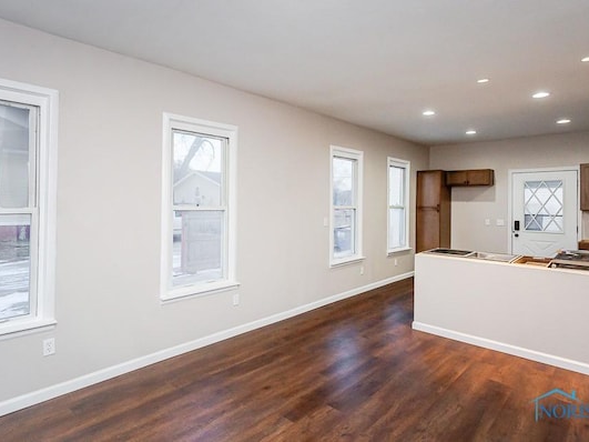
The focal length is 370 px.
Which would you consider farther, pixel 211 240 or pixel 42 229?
pixel 211 240

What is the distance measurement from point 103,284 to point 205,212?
3.89ft

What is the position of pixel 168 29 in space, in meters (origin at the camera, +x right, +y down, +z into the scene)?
(-0.89, -1.34, 2.62)

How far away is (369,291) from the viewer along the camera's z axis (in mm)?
5881

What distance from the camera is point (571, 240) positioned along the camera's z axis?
19.8 ft

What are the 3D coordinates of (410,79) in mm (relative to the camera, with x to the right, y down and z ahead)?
(1136, -1376, 3620)

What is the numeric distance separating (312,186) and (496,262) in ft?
7.58

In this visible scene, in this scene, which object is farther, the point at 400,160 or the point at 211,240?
the point at 400,160

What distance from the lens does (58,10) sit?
7.75ft

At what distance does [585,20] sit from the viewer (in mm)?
2416

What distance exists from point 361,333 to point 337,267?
1.43m

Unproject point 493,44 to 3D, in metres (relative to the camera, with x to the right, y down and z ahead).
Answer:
(1.51, -1.33, 2.82)

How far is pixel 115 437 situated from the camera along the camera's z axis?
7.40 ft

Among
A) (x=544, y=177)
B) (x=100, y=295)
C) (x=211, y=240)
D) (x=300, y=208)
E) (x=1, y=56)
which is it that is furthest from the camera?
(x=544, y=177)

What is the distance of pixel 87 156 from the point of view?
2.87m

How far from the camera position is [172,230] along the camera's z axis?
347 centimetres

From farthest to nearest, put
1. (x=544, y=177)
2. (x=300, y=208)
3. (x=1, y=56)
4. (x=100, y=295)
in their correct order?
(x=544, y=177)
(x=300, y=208)
(x=100, y=295)
(x=1, y=56)

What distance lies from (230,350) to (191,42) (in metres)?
2.69

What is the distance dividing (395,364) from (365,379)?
42 cm

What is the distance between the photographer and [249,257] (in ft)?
13.5

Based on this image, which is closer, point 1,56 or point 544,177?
point 1,56

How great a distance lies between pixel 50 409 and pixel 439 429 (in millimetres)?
2588

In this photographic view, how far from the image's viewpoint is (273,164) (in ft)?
14.3
